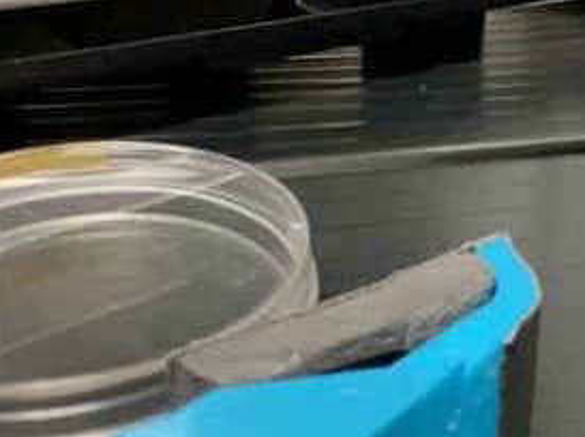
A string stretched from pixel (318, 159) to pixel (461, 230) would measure 5.9cm.
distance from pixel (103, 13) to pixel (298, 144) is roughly 7.1cm
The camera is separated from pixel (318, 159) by 28.4cm.
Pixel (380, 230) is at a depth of 24.4cm.
